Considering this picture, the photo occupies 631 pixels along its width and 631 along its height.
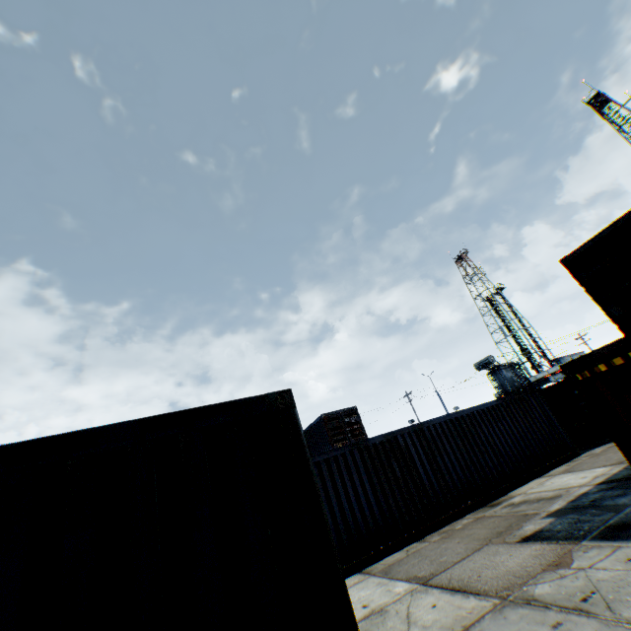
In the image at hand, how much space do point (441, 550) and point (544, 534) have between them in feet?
7.78

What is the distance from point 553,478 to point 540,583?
797 centimetres

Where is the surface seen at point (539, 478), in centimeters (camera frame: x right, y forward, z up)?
(816, 1148, -594)

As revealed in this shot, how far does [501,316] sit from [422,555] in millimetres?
67683

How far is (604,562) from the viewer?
4516 mm

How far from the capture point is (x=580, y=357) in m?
8.80

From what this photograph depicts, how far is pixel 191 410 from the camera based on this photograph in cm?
267

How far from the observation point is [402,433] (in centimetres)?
1091

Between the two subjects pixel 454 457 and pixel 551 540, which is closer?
pixel 551 540

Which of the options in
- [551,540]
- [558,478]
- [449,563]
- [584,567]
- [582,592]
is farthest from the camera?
[558,478]

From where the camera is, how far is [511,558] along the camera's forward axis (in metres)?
5.74

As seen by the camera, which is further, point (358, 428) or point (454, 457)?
point (358, 428)

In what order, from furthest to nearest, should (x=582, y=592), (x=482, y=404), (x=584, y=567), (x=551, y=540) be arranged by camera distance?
(x=482, y=404), (x=551, y=540), (x=584, y=567), (x=582, y=592)

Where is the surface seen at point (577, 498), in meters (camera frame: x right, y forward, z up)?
(6.45, 7.77, -4.50)

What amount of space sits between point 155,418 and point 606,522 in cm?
801

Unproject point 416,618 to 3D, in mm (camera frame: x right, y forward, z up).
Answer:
(1550, 4840, -4651)

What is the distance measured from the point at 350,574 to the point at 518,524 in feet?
14.2

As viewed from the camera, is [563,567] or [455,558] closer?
[563,567]

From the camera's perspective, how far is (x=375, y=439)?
10.4 metres

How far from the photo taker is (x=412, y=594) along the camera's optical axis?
5746 millimetres

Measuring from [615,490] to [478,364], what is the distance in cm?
2234

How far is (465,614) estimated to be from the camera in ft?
14.6

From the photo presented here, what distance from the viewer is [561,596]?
161 inches
